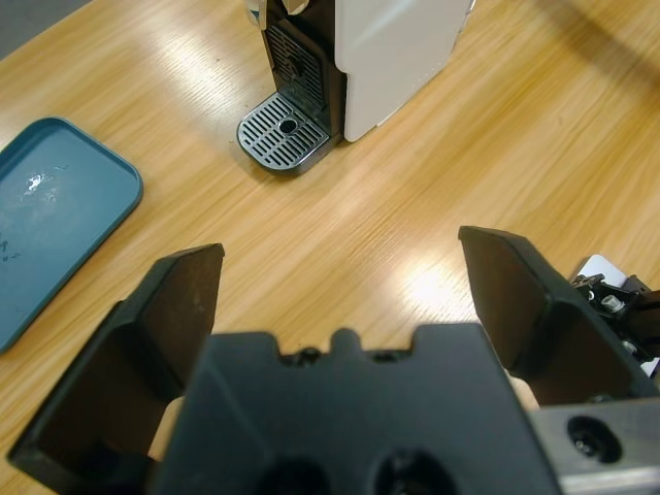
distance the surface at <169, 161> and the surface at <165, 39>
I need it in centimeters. 17.8 cm
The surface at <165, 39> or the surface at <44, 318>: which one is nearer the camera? the surface at <44, 318>
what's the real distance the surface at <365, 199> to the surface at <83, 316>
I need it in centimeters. 30.3 cm
